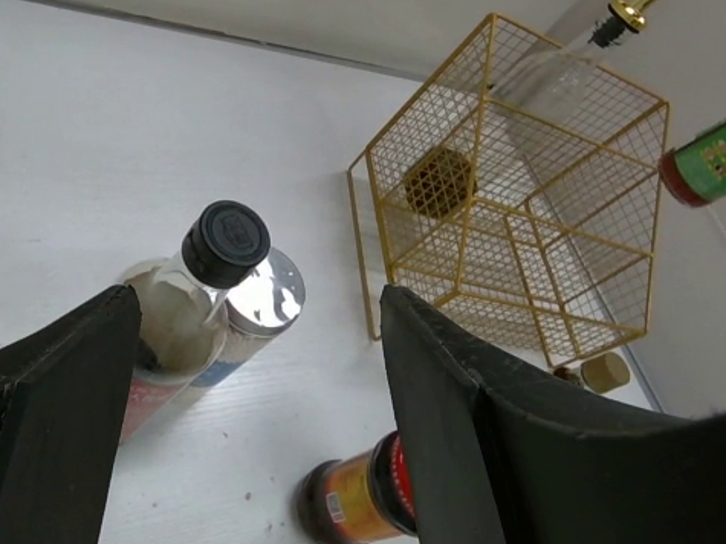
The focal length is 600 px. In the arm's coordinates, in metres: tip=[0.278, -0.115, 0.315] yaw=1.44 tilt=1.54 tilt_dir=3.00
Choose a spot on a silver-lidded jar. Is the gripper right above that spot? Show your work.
Silver-lidded jar: pixel (266, 303)
Where the gripper would land: (46, 525)
Error right in the image ≈ 0.076 m
Error up in the image ≈ 0.100 m
Image right, in the arm's axes = (cos(yaw), sin(yaw)) = (cos(1.44), sin(1.44)) = (0.130, 0.991)
Image up, in the arm's axes = (-sin(yaw), cos(yaw)) = (-0.991, 0.130)
Move = error right × image right + error up × image up = 0.076 × (0.130, 0.991) + 0.100 × (-0.991, 0.130) = (-0.089, 0.088) m
Target = tip + move = (0.278, -0.115) + (-0.089, 0.088) = (0.189, -0.027) m
Distance to move = √((-0.089)² + 0.088²) = 0.125 m
Lined up (within 0.02 m)? 0.125 ≥ 0.02, so no
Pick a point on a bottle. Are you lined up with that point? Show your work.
Bottle: pixel (181, 291)
Where the gripper would land: (46, 525)
Error right in the image ≈ 0.011 m
Error up in the image ≈ 0.066 m
Image right, in the arm's axes = (cos(yaw), sin(yaw)) = (cos(1.44), sin(1.44)) = (0.130, 0.991)
Image up, in the arm's axes = (-sin(yaw), cos(yaw)) = (-0.991, 0.130)
Move = error right × image right + error up × image up = 0.011 × (0.130, 0.991) + 0.066 × (-0.991, 0.130) = (-0.064, 0.019) m
Target = tip + move = (0.278, -0.115) + (-0.064, 0.019) = (0.214, -0.096) m
Distance to move = √((-0.064)² + 0.019²) = 0.067 m
Lined up (within 0.02 m)? 0.067 ≥ 0.02, so no
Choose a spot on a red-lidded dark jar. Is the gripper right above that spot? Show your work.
Red-lidded dark jar: pixel (355, 501)
Where the gripper would land: (46, 525)
Error right in the image ≈ 0.182 m
Error up in the image ≈ 0.019 m
Image right, in the arm's axes = (cos(yaw), sin(yaw)) = (cos(1.44), sin(1.44)) = (0.130, 0.991)
Image up, in the arm's axes = (-sin(yaw), cos(yaw)) = (-0.991, 0.130)
Move = error right × image right + error up × image up = 0.182 × (0.130, 0.991) + 0.019 × (-0.991, 0.130) = (0.005, 0.183) m
Target = tip + move = (0.278, -0.115) + (0.005, 0.183) = (0.283, 0.068) m
Distance to move = √(0.005² + 0.183²) = 0.183 m
Lined up (within 0.02 m)? 0.183 ≥ 0.02, so no
